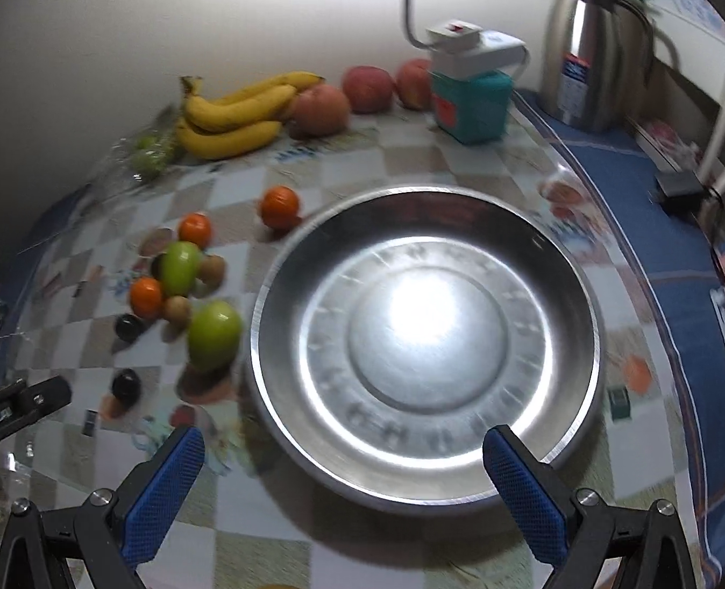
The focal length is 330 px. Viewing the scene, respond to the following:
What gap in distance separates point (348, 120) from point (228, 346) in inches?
13.66

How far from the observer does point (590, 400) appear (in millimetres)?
152

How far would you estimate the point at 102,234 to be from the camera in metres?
0.36

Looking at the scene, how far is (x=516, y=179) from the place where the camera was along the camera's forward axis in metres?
0.31

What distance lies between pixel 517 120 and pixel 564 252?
29.0 cm

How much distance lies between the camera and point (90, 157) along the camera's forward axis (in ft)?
1.57

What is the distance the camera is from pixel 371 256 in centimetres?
26.6

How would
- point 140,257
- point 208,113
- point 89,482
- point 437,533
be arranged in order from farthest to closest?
point 208,113 > point 140,257 > point 89,482 > point 437,533

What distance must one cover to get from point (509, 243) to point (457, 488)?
184mm

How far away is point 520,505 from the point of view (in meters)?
0.07

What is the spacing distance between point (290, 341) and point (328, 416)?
0.194 feet

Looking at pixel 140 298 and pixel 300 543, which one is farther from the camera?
pixel 140 298

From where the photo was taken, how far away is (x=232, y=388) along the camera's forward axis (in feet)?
0.71

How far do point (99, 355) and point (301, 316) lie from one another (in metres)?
0.22

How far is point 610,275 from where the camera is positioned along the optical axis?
0.759ft

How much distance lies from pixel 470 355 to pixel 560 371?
0.07m

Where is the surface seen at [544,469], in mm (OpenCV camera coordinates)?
(53, 47, 73)

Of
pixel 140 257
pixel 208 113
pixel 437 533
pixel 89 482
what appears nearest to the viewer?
pixel 437 533

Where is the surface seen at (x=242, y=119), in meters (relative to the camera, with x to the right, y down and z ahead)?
(-0.151, -0.235, 0.369)

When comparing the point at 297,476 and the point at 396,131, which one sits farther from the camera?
the point at 396,131

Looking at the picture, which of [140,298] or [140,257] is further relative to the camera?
[140,257]

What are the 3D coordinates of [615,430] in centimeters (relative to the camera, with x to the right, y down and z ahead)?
(17.8, 8.5, 16.3)

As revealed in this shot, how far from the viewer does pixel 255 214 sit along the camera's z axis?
0.32m
